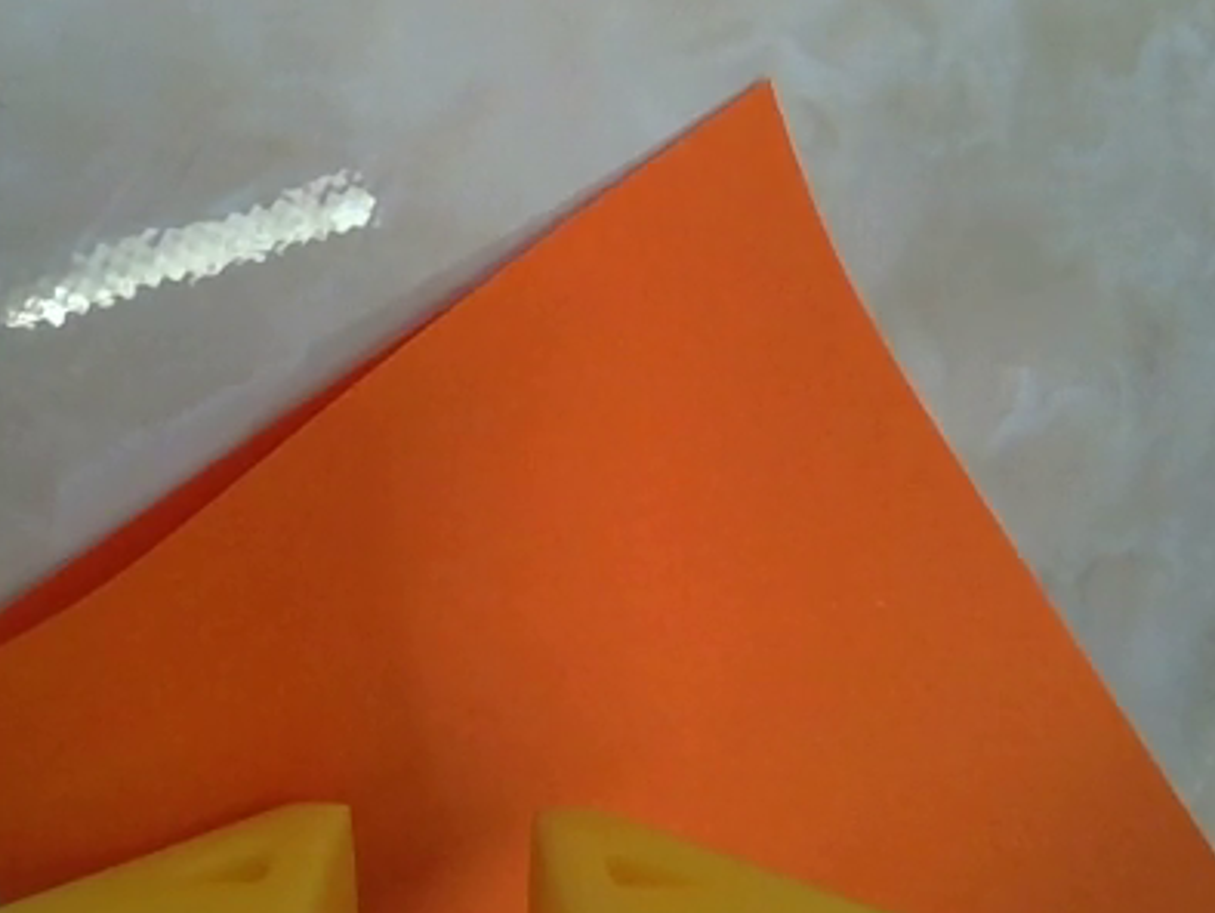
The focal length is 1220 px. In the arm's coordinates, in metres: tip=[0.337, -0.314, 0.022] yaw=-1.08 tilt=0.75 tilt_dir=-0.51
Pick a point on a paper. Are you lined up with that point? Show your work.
Paper: at (698, 569)
Where the gripper would land if it went straight down: (398, 839)
Error right in the image ≈ 0.034 m
Error up in the image ≈ 0.018 m
Image right, in the arm's axes = (cos(yaw), sin(yaw)) = (cos(-1.08), sin(-1.08)) = (0.471, -0.882)
Image up, in the arm's axes = (-sin(yaw), cos(yaw)) = (0.882, 0.471)
Move = error right * image right + error up * image up = 0.034 * (0.471, -0.882) + 0.018 * (0.882, 0.471) = (0.032, -0.022) m
Target = tip + move = (0.337, -0.314) + (0.032, -0.022) = (0.369, -0.336) m
Length of the move = sqrt(0.032^2 + (-0.022)^2) = 0.039 m
Lined up (within 0.02 m)? 0.039 >= 0.02, so no
